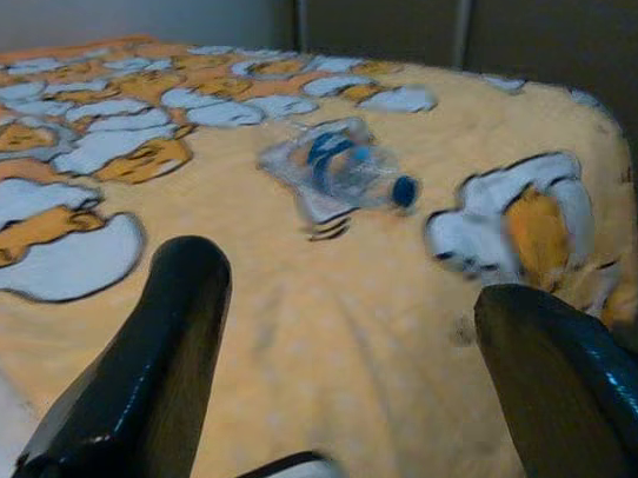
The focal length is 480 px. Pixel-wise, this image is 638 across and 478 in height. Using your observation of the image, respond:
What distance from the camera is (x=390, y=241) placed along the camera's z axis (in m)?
0.41

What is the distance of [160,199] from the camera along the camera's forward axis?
0.48 metres

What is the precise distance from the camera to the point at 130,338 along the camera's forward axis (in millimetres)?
70

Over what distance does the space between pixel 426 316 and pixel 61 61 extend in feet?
3.58

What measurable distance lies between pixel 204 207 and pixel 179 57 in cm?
76.7

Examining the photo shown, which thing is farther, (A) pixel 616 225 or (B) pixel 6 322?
(A) pixel 616 225

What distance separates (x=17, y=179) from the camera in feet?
1.76

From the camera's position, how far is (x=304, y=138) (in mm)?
617

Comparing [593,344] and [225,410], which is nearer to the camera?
[593,344]

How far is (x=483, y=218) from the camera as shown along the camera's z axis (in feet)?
1.55

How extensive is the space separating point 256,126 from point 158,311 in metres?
0.62

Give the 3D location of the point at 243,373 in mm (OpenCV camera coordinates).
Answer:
(-46, 82, 290)

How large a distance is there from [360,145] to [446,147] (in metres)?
0.16

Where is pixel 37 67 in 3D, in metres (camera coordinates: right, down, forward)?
(-0.613, -0.372, 1.050)

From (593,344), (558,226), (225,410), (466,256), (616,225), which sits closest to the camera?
(593,344)

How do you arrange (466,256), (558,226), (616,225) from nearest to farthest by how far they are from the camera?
1. (466,256)
2. (558,226)
3. (616,225)

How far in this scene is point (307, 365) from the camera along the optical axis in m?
0.30

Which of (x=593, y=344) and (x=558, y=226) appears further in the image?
(x=558, y=226)

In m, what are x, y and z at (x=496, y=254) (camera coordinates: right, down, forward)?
(0.164, 0.015, 0.447)

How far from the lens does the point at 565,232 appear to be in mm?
553

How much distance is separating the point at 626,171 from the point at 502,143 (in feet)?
1.13

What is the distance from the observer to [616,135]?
2.529 feet

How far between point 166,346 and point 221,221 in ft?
1.24
